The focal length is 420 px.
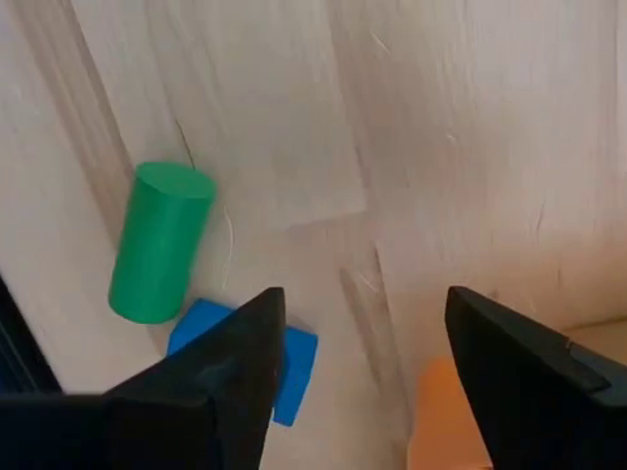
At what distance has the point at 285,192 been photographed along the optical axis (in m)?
0.174

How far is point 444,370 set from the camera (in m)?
0.185

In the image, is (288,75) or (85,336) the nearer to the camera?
(288,75)

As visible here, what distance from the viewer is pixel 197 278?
7.73 inches

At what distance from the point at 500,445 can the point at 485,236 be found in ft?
0.322

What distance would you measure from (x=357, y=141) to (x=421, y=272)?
0.061 metres

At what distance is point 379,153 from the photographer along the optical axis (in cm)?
16.2

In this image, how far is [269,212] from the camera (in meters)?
0.179

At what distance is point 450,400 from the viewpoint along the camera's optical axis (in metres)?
0.167

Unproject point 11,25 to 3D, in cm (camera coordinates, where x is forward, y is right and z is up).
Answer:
(16.5, -11.5, 8.0)

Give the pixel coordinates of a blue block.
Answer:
(286, 372)

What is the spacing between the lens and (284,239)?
0.183 m

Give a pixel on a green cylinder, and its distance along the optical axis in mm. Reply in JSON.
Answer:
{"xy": [160, 242], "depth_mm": 160}

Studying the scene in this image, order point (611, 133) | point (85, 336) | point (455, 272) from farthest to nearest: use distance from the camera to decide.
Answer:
point (85, 336) > point (455, 272) > point (611, 133)

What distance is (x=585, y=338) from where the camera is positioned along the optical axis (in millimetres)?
169

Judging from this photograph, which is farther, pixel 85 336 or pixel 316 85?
pixel 85 336

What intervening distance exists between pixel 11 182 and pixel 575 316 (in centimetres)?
25.2

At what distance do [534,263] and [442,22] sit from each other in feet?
0.327

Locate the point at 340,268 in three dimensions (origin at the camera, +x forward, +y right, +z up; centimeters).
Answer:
(18.4, 1.2, -1.4)
